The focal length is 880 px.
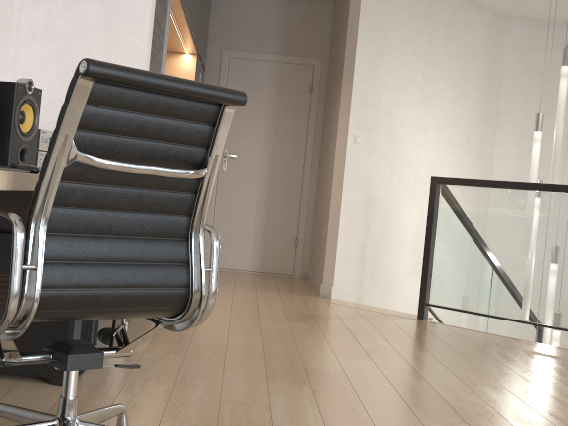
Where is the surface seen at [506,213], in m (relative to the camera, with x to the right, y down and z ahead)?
(1.45, 0.00, 5.87)

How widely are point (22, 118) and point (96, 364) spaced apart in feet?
4.74

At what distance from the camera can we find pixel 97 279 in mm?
1953

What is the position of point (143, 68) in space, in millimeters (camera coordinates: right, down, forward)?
(-637, -658, 3966)

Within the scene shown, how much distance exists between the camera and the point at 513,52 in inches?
341

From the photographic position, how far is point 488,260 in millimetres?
5938

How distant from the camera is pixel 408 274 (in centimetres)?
777

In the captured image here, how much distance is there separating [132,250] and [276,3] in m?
6.86

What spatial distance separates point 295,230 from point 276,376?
4.91 meters

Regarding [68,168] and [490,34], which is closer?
[68,168]

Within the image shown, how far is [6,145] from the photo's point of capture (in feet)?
10.3

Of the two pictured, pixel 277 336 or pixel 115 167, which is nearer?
pixel 115 167

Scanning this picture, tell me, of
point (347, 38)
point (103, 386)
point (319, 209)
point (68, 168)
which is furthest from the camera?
point (319, 209)

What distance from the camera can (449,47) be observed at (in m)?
7.95

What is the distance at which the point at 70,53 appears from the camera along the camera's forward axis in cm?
395

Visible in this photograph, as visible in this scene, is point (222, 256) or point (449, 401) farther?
point (222, 256)

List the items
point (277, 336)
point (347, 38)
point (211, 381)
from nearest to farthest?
point (211, 381)
point (277, 336)
point (347, 38)

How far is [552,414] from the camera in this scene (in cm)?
358

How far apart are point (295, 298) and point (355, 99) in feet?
5.40

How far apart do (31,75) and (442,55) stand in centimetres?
475

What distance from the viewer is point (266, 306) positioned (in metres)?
6.09

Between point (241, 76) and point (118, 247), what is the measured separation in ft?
22.0

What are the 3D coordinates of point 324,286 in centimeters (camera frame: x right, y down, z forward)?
(32, 58, 707)
